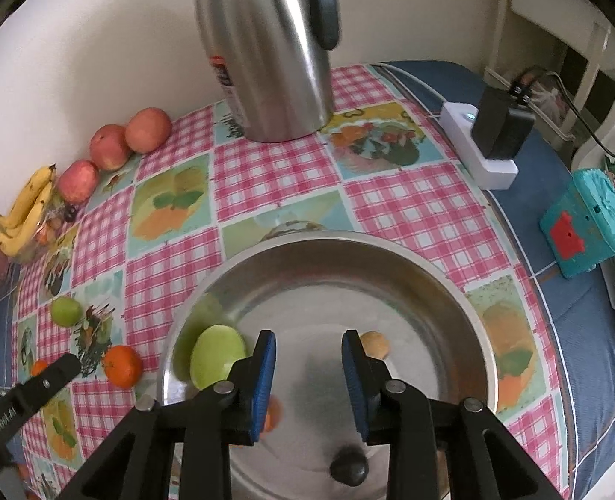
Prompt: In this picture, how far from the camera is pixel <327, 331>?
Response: The depth is 183 mm.

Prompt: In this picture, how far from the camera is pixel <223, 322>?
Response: The depth is 188 mm.

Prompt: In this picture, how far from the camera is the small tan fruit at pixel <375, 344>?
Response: The depth is 155 mm.

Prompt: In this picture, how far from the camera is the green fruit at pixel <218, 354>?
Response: The depth is 154 mm.

